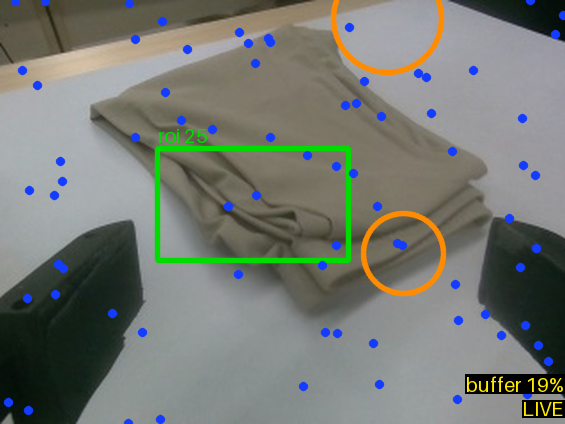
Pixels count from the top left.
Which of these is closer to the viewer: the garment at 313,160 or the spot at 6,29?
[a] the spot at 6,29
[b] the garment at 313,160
b
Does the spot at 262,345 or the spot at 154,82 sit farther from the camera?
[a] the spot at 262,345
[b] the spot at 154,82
b
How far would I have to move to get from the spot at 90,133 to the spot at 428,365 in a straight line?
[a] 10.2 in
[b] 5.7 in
a
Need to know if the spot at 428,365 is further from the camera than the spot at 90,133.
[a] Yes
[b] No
b
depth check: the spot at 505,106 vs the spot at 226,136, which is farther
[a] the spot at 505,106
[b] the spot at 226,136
a
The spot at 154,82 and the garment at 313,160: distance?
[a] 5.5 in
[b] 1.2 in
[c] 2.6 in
a
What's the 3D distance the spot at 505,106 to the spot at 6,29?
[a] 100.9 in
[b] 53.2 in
b
